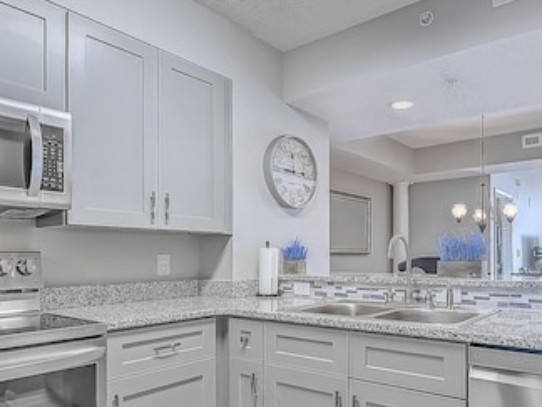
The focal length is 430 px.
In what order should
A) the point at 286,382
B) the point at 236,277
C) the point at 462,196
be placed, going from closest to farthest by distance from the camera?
the point at 286,382, the point at 236,277, the point at 462,196

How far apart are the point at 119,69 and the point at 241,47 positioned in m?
0.93

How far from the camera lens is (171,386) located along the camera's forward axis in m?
1.95

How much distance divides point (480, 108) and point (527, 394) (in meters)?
2.39

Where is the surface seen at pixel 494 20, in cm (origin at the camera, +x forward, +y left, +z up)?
(217, -114, 90)

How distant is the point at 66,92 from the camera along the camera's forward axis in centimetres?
208

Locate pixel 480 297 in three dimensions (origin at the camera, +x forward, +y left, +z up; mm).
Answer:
(1937, -1035, -459)

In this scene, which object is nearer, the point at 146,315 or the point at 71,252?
the point at 146,315

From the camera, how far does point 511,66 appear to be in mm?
2387

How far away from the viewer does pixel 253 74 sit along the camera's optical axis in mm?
3013

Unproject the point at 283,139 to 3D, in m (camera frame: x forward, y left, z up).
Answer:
(3.09, -0.12, 0.42)

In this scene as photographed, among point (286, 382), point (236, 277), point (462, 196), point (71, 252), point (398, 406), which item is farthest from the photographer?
point (462, 196)

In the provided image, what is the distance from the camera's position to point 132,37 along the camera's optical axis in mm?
2404

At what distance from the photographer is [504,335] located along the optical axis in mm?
1270

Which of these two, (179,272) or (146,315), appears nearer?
(146,315)

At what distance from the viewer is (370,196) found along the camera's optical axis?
546cm

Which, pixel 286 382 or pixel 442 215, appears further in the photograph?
pixel 442 215

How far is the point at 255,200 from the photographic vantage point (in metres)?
2.89

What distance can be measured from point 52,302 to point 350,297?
4.96 feet

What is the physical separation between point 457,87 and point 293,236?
1475 millimetres

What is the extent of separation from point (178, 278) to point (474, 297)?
5.76 ft

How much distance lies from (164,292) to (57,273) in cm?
59

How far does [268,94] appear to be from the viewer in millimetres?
3093
